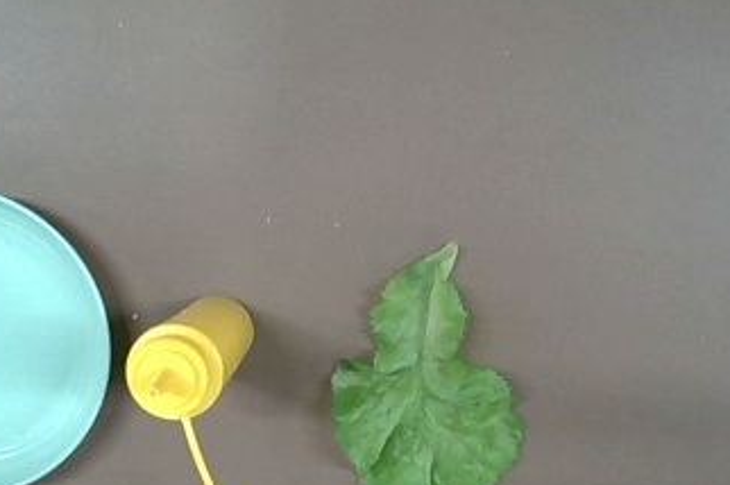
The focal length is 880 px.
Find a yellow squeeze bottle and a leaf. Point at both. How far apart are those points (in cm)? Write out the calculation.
Yellow squeeze bottle: pixel (187, 356), depth ≈ 41.3 cm
Leaf: pixel (429, 424), depth ≈ 55.9 cm
Difference across the image ≈ 13.9 cm
Depth difference = 55.9 - 41.3 = 14.6 cm
Straight-line distance = √(difference across the image² + depth difference²) = √(13.9² + 14.6²) = 20.2 cm
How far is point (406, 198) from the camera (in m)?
0.549
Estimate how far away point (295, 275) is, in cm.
55.8
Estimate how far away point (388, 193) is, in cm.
54.9
